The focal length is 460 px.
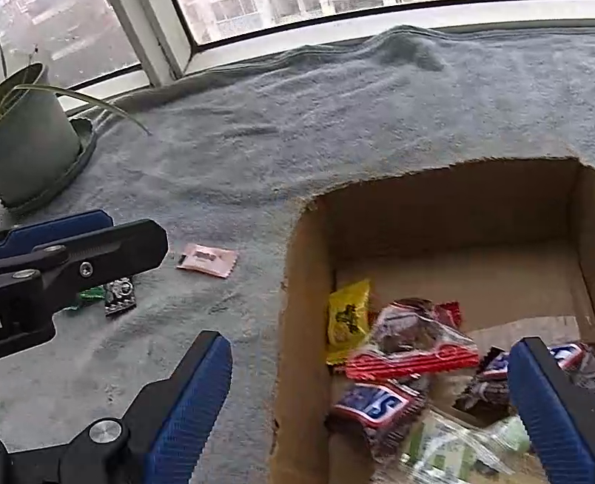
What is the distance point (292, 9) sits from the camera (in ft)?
1.594

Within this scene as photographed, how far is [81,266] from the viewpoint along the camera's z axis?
0.441 feet

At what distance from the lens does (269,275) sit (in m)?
0.314

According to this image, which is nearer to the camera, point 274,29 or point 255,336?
point 255,336

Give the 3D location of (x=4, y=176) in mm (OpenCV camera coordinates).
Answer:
(-331, -67, 429)

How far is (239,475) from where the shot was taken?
0.233m

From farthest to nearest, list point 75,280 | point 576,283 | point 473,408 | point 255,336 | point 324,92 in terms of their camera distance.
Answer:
point 324,92 > point 255,336 > point 576,283 > point 473,408 > point 75,280

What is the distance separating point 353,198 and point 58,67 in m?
0.550

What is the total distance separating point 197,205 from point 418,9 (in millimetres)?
324

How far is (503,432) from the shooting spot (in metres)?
0.160

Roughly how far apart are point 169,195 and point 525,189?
298 millimetres

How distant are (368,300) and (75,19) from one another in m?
0.536

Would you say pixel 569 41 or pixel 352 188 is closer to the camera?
pixel 352 188

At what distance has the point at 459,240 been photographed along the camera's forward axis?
27.0cm

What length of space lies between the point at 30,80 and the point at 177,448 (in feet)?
1.773

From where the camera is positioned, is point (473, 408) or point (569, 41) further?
point (569, 41)

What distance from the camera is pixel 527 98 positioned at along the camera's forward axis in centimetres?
34.7

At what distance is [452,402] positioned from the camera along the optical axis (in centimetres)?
21.9

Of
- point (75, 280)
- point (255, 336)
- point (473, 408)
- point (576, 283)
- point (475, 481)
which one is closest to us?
point (75, 280)

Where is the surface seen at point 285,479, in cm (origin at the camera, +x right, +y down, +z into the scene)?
(-0.8, 10.1, 17.6)

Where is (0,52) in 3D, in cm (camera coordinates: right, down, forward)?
(-46.7, -27.6, 54.5)

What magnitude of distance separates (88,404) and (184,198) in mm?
192

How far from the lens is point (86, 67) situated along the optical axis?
1.866 feet
